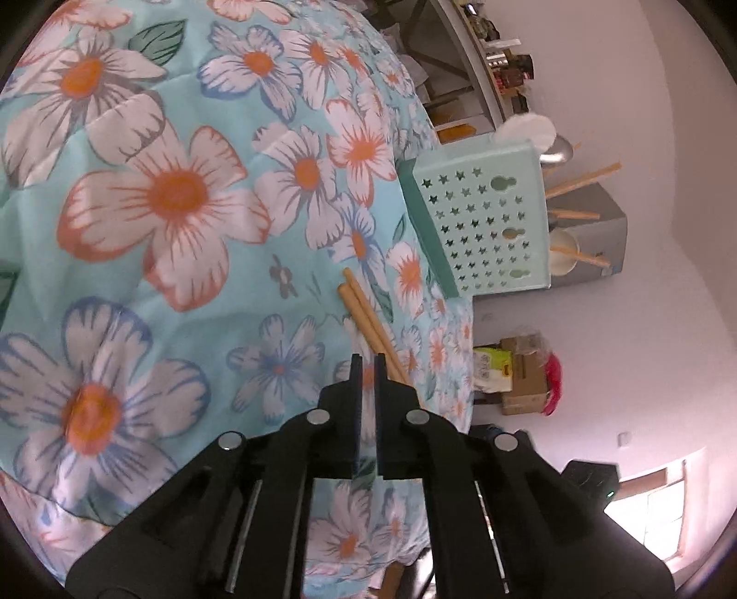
Query: How far does the camera sit from pixel [325, 132], in millimeters? Just the number.
Result: 146
Query: farther from camera: pixel [177, 270] or pixel [495, 359]?
Result: pixel [495, 359]
Query: Please report the distance between the lens and pixel [184, 249]. In millimeters, please. Just the number.
Result: 72
